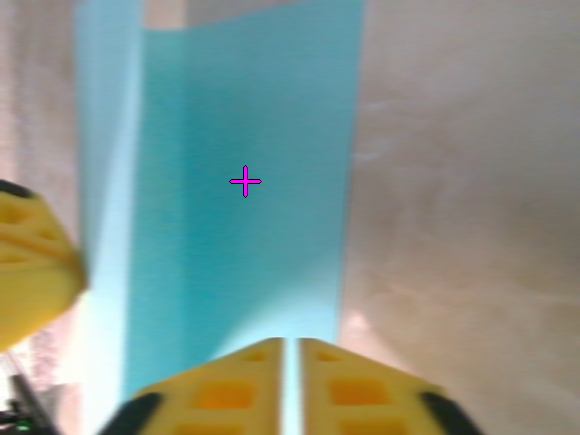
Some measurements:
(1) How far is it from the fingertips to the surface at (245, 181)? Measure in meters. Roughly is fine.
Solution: 0.06 m
